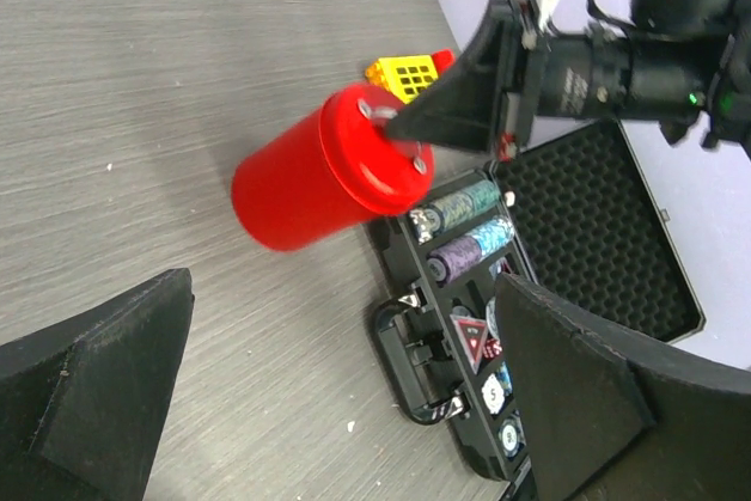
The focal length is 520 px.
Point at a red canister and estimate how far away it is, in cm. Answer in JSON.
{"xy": [330, 177], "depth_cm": 38.6}
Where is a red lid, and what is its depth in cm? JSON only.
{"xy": [383, 169], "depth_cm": 38.5}
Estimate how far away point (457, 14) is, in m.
0.880
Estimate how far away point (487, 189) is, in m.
0.660
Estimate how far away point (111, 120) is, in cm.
42.7
